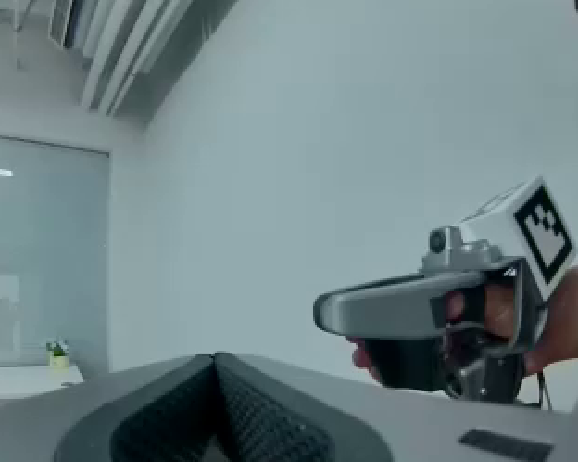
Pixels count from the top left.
foreground pick, the point at (147, 195) vs the point at (284, 6) = The point at (284, 6).
camera range to the point at (249, 299) = 43 inches.
depth at the point at (121, 180) = 76 inches.
more distant of the point at (291, 219) / the point at (239, 243) = The point at (239, 243).
